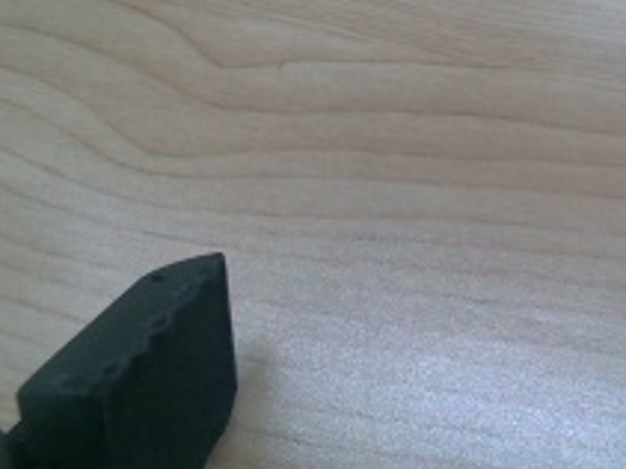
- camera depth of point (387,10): 14.5 centimeters
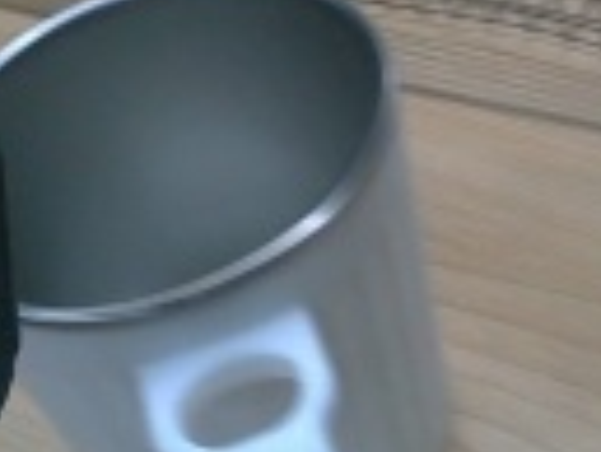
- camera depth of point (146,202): 22.9 centimeters
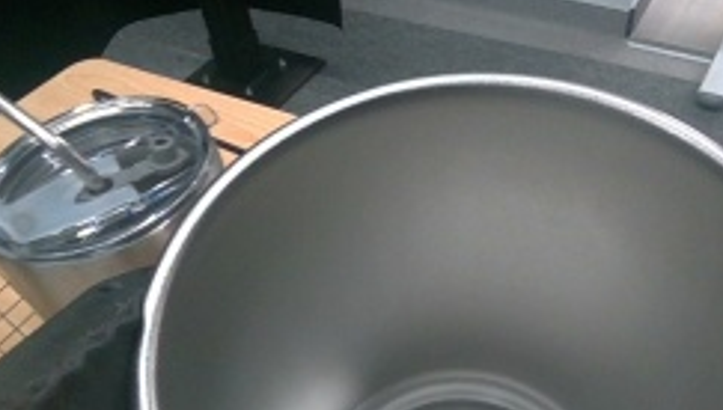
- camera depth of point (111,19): 148.8 centimeters
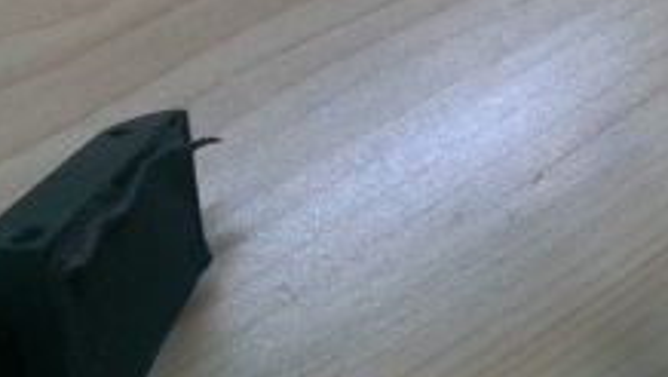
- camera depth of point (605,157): 12.3 centimeters
